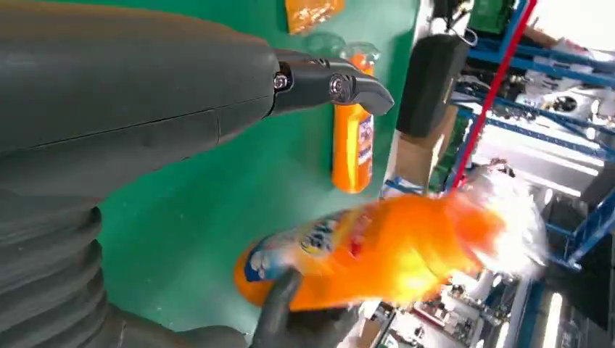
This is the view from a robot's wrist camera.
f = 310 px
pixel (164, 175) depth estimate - 33.9 cm.
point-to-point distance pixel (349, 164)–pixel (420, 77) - 38.4 cm.
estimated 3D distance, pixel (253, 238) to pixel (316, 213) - 21.9 cm.
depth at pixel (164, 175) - 34.0 cm.
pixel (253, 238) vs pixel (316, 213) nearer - Pixel (253, 238).
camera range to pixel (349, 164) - 63.0 cm.
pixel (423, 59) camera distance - 81.8 cm.
